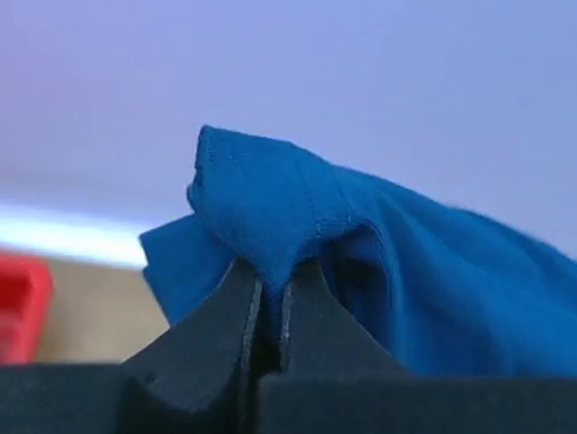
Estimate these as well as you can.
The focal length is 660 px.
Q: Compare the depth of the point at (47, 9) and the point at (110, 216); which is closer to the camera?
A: the point at (47, 9)
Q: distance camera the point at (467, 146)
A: 46.3 centimetres
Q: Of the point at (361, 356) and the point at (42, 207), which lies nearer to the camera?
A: the point at (361, 356)
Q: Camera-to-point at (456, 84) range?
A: 40.8 centimetres
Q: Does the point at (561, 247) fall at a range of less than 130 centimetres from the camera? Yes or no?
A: yes
